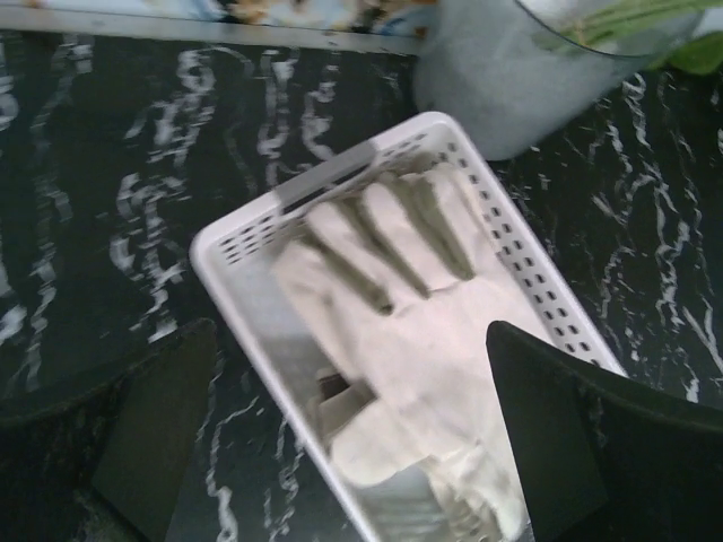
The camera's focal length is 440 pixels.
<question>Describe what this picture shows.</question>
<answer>A white plastic basket holding a folded off-white fabric item with finger-like folds sits on a black surface with white marbling, with a pale container holding green stems behind it and two dark gripper fingers in the foreground.</answer>
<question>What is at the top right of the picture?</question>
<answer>A pale container with green stems</answer>
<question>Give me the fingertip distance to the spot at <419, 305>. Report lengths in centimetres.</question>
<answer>16.1 centimetres</answer>
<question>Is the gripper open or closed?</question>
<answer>The gripper is open.</answer>
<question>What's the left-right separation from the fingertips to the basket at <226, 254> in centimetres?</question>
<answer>left: 8.9 centimetres</answer>
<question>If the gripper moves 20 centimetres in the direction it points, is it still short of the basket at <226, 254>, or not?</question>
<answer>no</answer>
